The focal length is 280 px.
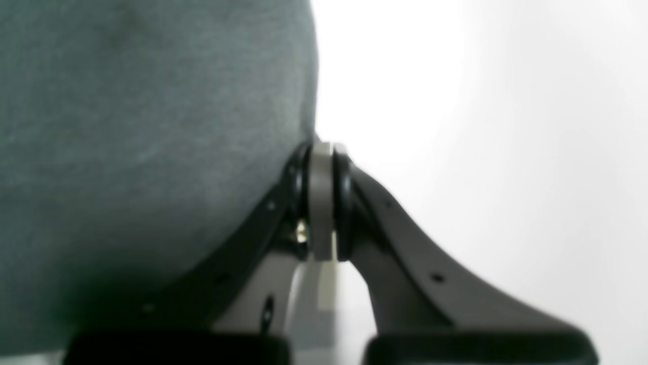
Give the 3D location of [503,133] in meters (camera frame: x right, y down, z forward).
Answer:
(0.074, -0.020, 0.115)

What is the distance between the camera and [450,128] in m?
0.113

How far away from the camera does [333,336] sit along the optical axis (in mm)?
130

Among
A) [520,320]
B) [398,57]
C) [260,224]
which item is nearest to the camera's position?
[520,320]

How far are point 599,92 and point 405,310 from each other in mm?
127

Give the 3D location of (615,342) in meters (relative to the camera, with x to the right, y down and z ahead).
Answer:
(0.150, 0.082, 0.140)

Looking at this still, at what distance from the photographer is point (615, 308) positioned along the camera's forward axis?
13.6 cm

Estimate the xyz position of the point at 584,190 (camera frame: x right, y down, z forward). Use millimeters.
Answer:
(116, 4, 122)

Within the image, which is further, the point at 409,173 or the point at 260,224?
the point at 409,173

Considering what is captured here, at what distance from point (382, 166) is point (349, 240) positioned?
0.122 ft

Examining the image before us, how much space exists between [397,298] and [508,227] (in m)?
0.086

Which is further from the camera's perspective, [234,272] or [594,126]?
[594,126]

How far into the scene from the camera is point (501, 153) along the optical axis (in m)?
0.116

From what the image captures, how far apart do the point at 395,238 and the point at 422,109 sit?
0.209 feet

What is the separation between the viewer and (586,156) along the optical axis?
11.9 centimetres

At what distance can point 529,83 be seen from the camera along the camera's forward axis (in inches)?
4.38

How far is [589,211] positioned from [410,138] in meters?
0.091

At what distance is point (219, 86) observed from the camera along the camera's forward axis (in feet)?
0.361

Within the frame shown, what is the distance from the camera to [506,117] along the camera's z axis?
113mm

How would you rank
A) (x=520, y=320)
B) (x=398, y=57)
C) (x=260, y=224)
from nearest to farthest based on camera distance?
(x=520, y=320) < (x=260, y=224) < (x=398, y=57)

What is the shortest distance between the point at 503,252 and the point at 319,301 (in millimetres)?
87

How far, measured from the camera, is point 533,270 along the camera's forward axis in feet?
0.422

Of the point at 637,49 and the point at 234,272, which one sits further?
the point at 637,49
